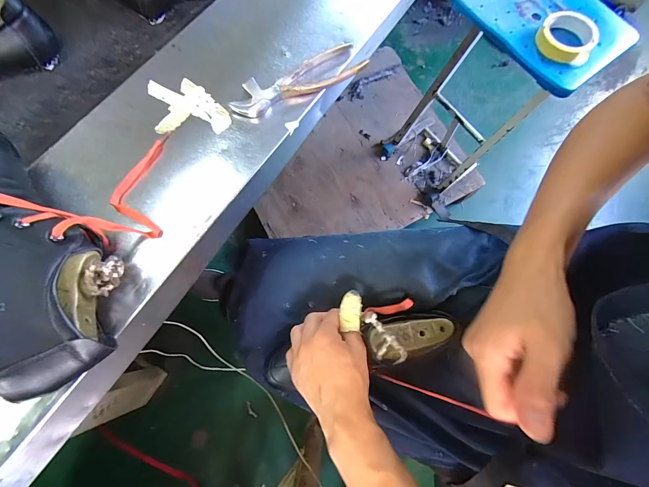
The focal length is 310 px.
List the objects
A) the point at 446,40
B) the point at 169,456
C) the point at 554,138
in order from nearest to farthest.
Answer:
1. the point at 169,456
2. the point at 554,138
3. the point at 446,40

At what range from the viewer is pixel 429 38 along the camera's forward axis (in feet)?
4.511

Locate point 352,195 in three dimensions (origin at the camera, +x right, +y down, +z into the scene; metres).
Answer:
(0.092, -0.161, 1.022)

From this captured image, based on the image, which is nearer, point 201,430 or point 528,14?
point 528,14

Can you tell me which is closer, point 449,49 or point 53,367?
point 53,367

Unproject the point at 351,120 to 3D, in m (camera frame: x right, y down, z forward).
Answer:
(0.097, -0.441, 1.092)

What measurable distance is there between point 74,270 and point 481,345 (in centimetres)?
37.4

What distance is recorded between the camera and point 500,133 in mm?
801

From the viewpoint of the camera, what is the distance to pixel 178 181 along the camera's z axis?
37.5cm

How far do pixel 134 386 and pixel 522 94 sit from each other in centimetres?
177.6

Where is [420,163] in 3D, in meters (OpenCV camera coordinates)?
(0.333, -0.275, 1.057)

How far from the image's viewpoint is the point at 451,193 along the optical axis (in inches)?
41.50

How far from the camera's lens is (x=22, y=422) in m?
0.297

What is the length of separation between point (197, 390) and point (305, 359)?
0.767 m

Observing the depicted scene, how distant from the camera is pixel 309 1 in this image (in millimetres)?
458

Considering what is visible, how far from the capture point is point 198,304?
101.1 cm

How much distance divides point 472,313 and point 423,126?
0.858 metres

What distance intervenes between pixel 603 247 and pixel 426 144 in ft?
2.745

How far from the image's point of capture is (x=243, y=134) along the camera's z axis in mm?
395

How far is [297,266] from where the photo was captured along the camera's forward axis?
43.8 centimetres

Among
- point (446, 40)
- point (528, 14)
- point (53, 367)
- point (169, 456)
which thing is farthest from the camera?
point (446, 40)

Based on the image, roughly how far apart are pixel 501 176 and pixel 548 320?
1154mm

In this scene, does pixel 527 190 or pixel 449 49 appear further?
pixel 449 49
